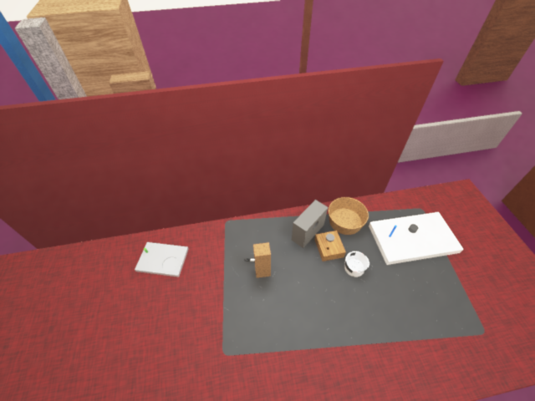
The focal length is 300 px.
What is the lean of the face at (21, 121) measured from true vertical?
Around 0 degrees.
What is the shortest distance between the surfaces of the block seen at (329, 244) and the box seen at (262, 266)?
Around 14.2 centimetres.
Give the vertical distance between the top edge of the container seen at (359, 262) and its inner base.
Around 3.2 centimetres.
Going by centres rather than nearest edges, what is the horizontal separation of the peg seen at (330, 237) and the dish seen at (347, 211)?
Around 9.8 centimetres.
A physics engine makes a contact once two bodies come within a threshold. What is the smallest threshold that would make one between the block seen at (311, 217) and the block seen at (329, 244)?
Around 0.8 centimetres.
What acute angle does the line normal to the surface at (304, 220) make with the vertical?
Around 0 degrees.
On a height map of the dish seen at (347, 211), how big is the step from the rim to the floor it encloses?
Around 4.2 centimetres.
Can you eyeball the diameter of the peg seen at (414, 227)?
Around 2.4 centimetres.
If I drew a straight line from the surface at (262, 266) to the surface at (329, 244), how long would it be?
Around 20.0 centimetres.
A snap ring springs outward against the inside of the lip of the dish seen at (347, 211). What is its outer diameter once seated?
Around 10.8 centimetres.
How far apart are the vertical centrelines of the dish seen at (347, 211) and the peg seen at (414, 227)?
Around 18.2 centimetres.
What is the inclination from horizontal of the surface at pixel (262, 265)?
Around 90 degrees.
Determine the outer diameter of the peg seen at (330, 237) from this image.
Around 2.3 centimetres.
